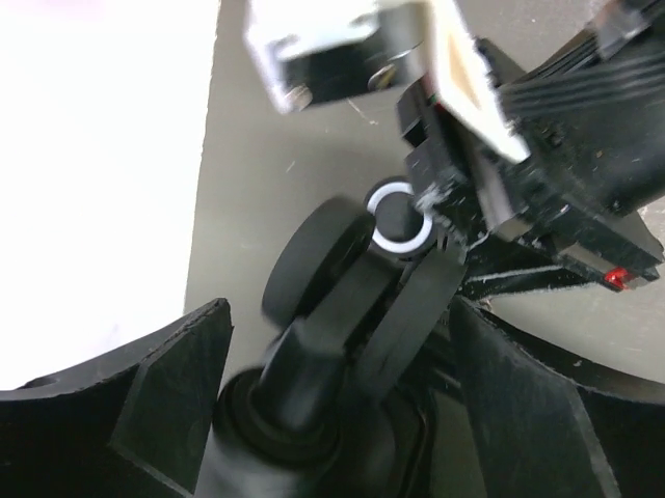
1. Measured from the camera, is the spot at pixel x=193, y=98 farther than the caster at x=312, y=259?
Yes.
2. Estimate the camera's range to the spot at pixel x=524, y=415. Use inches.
Depth: 3.2in.
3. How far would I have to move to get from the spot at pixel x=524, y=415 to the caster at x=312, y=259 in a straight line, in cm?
About 8.2cm apart.
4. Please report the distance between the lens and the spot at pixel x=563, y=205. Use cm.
The camera is 10.3cm from the spot at pixel x=563, y=205.
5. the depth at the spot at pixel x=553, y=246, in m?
Somewhere near 0.128m.
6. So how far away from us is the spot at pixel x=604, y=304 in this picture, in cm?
The spot at pixel x=604, y=304 sits about 27.2cm away.
